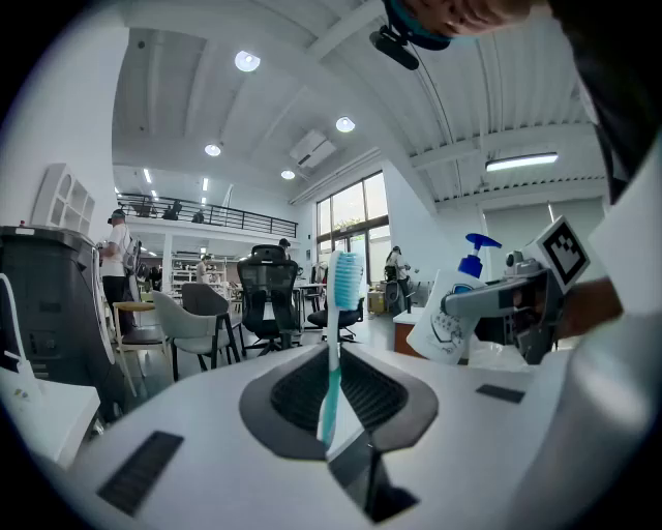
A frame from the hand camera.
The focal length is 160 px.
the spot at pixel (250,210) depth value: 572 centimeters.
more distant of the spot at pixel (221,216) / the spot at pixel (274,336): The spot at pixel (221,216).
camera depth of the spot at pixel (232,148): 424 centimeters.
